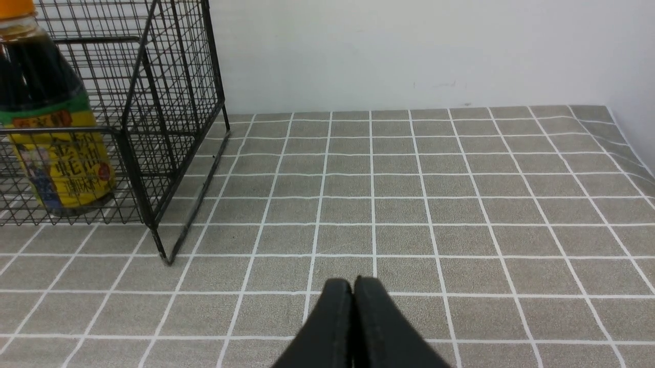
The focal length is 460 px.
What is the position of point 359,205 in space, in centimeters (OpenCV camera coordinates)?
(2.1, 1.2, 42.4)

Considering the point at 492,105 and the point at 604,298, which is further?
the point at 492,105

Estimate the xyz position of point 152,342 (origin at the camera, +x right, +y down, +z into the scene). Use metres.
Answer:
(-0.121, 0.098, 0.304)

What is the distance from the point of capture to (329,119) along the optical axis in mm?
578

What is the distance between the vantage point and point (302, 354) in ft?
0.261

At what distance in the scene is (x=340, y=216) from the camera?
410 mm

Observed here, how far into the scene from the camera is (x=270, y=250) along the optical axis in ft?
1.234

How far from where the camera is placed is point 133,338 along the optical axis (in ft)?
1.007

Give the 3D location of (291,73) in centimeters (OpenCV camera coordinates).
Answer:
(-5.6, -14.5, 56.7)

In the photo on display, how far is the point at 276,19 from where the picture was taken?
52.8 cm

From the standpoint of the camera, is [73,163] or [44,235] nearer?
[73,163]

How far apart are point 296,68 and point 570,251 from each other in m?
0.363

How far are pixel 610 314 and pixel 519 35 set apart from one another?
34.4 cm

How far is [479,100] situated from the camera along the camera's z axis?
1.913 ft

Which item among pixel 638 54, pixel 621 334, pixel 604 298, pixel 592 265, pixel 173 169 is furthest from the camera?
pixel 638 54

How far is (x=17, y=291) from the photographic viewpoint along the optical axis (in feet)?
1.139

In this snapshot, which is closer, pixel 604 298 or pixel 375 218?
pixel 604 298

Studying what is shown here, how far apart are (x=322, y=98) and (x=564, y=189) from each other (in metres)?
0.300

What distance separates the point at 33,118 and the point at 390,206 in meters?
0.285

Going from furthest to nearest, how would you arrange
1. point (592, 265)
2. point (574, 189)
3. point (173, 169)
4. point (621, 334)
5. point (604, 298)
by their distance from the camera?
point (574, 189) → point (173, 169) → point (592, 265) → point (604, 298) → point (621, 334)

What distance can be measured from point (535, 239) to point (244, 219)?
24.5 centimetres

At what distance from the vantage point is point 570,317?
30.8cm

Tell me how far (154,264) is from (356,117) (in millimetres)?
311
